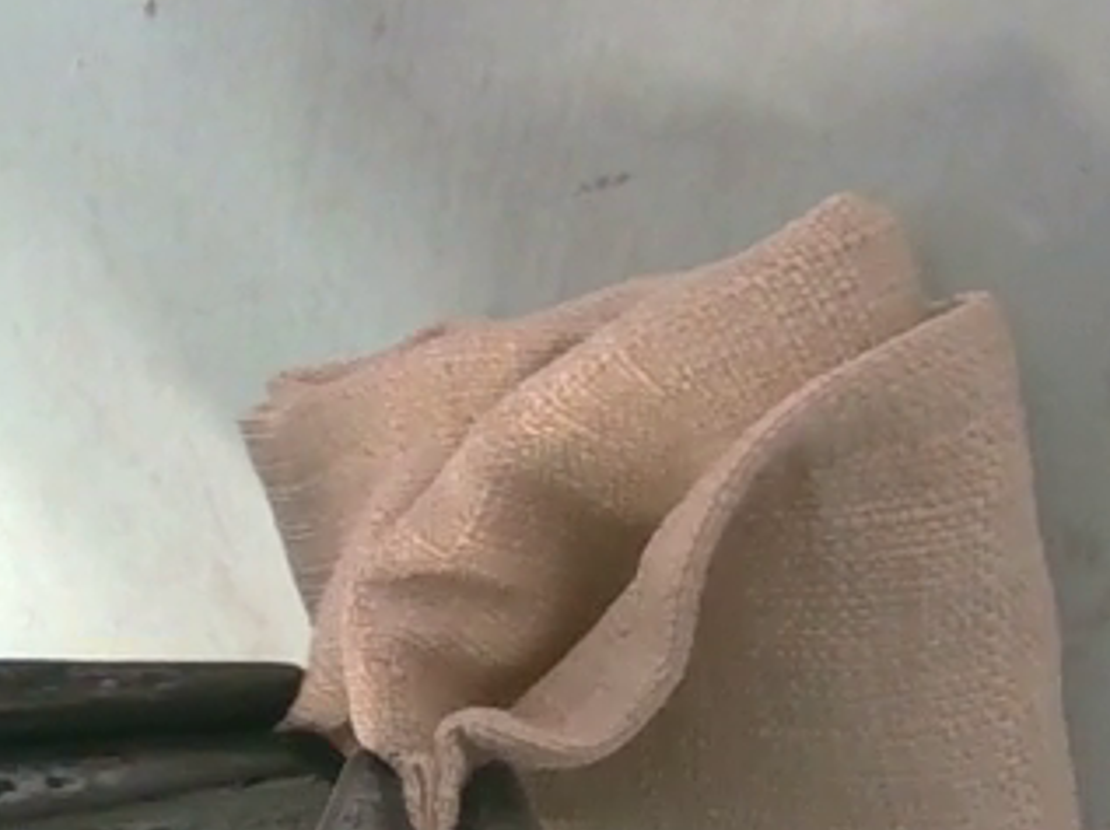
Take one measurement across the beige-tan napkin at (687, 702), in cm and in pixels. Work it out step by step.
True size ≈ 5.7 cm
Edge pixels: (377, 752), (1055, 643)
Apparent size = √((1055 - 377)² + (752 - 643)²) = 687 px
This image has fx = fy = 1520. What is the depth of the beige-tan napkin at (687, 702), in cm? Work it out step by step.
Distance = focal length × true size / apparent size = 1520 × 5.7 / 687 = 12.6 cm
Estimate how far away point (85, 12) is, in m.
0.23
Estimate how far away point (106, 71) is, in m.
0.23
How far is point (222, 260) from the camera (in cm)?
21.4
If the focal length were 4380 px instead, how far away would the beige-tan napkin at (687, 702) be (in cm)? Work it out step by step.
Distance = focal length × true size / apparent size = 4380 × 5.7 / 687 = 36.3 cm
